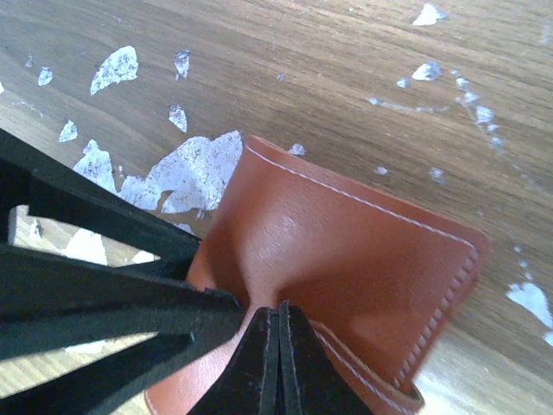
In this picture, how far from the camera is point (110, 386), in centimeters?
Estimated at 8.5 cm.
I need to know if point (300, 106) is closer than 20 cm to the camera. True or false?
true
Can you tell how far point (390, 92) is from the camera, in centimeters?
Looks like 9.9 cm.
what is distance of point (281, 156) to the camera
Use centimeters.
About 10.3 cm.
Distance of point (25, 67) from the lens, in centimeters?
Close to 15.0 cm.
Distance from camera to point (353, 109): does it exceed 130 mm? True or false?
false
